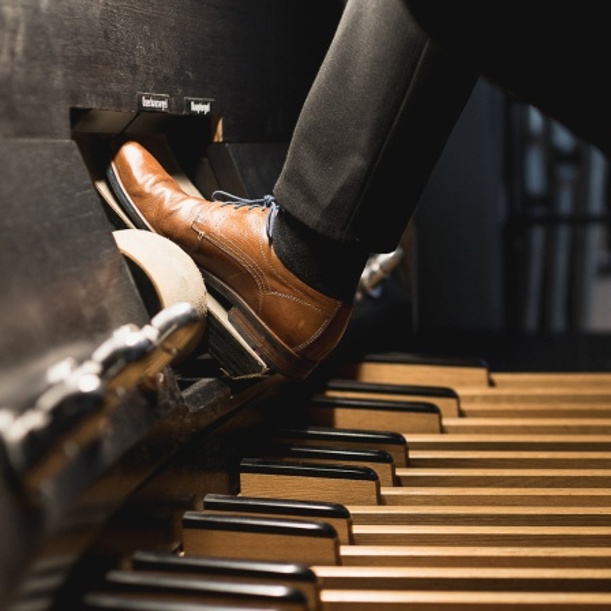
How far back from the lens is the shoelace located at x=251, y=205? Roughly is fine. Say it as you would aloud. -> one hundred sixty-five centimetres
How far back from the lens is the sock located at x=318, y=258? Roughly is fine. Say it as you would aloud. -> one hundred fifty-six centimetres
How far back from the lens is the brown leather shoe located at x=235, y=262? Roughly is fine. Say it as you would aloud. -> one hundred fifty-nine centimetres
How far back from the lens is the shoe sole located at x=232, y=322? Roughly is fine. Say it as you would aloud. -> one hundred fifty-nine centimetres
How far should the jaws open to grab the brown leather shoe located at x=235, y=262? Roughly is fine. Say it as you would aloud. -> ten centimetres
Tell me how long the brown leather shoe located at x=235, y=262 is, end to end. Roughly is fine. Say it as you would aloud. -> twenty-eight centimetres
